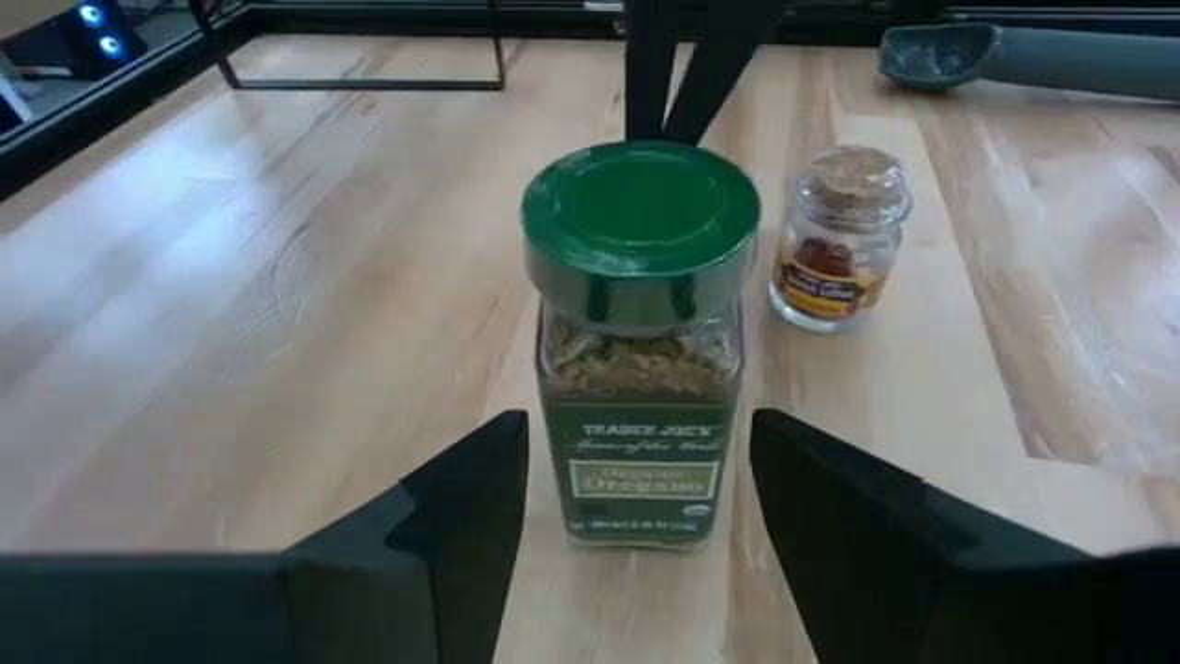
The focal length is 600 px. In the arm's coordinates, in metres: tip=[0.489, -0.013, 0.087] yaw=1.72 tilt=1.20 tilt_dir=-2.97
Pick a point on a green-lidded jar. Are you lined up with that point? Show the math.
Green-lidded jar: at (640, 205)
Where the gripper would land, going straight down: (651, 625)
Offset right in the image ≈ 0.000 m
Offset up in the image ≈ 0.027 m
Image right, in the arm's axes = (cos(yaw), sin(yaw)) = (cos(1.72), sin(1.72)) = (-0.149, 0.989)
Image up, in the arm's axes = (-sin(yaw), cos(yaw)) = (-0.989, -0.149)
Move = offset right × image right + offset up × image up = 0.000 × (-0.149, 0.989) + 0.027 × (-0.989, -0.149) = (-0.027, -0.004) m
Target = tip + move = (0.489, -0.013) + (-0.027, -0.004) = (0.462, -0.017) m
Distance to move = √((-0.027)² + (-0.004)²) = 0.027 m
Lined up (within 0.02 m)? 0.027 ≥ 0.02, so no
